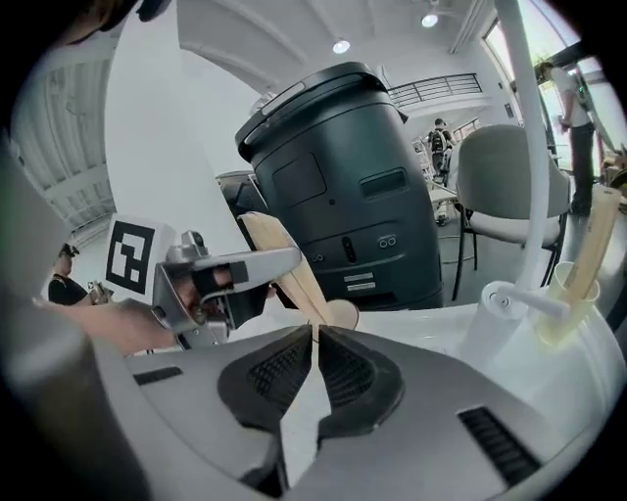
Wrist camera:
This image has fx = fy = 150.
1. What distance separates the spot at pixel column 259, row 123 from the camera?
309 millimetres
2. Could you estimate how far the spot at pixel column 320, row 281 is from the camera?
546 millimetres
3. Distance, the spot at pixel column 246, row 201 to the spot at pixel column 423, row 245?
782 millimetres
4. At what distance from the camera does the spot at pixel column 317, row 268 appear?
527 millimetres
5. Report the depth value at the spot at pixel column 423, row 245.
385 millimetres
6. depth of the spot at pixel column 417, row 204
348 millimetres
7. Say which is more distant from the camera: the spot at pixel column 368, row 154 or the spot at pixel column 246, row 201.
the spot at pixel column 246, row 201
